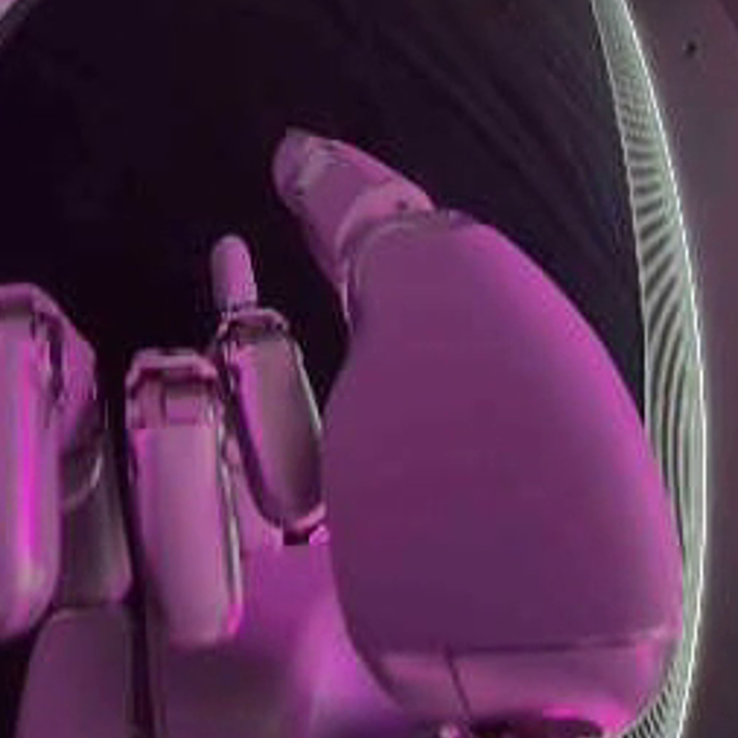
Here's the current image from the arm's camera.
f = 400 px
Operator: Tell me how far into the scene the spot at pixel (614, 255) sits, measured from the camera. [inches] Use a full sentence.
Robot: The camera is separated from the spot at pixel (614, 255) by 51.1 in.
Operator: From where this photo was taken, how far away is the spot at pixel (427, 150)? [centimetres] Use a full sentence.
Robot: From the lens, the spot at pixel (427, 150) is about 83.3 cm away.
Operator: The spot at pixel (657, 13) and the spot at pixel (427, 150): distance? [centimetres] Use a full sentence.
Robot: distance from the spot at pixel (657, 13) to the spot at pixel (427, 150) is roughly 202.9 cm
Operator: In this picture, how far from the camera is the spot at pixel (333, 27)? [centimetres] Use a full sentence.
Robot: Seen from the camera, the spot at pixel (333, 27) lies at a depth of 71.5 cm.
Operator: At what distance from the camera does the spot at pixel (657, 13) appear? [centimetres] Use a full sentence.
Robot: The depth of the spot at pixel (657, 13) is 149.1 cm.
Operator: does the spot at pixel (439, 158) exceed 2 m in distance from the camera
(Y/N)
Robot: N
